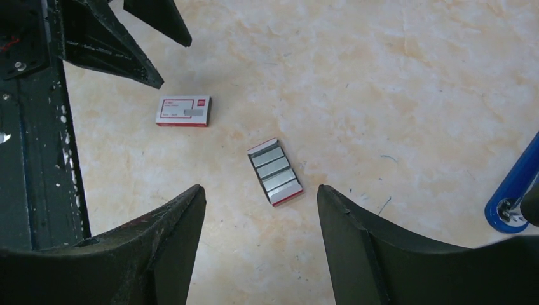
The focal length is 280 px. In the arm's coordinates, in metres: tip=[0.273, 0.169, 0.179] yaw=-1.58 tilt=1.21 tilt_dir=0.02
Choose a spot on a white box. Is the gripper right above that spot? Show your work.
White box: pixel (182, 109)
Going straight down, the gripper lands at: (279, 222)
Offset right in the image ≈ -0.121 m
Offset up in the image ≈ 0.140 m
Image right, in the arm's axes = (cos(yaw), sin(yaw)) = (cos(-1.58), sin(-1.58)) = (-0.009, -1.000)
Image up, in the arm's axes = (-sin(yaw), cos(yaw)) = (1.000, -0.009)
Move = offset right · image right + offset up · image up = -0.121 · (-0.009, -1.000) + 0.140 · (1.000, -0.009) = (0.141, 0.120) m
New position = tip + move = (0.273, 0.169) + (0.141, 0.120) = (0.414, 0.289) m
Length of the move = √(0.141² + 0.120²) = 0.185 m
Lined up (within 0.02 m)? 0.185 ≥ 0.02, so no
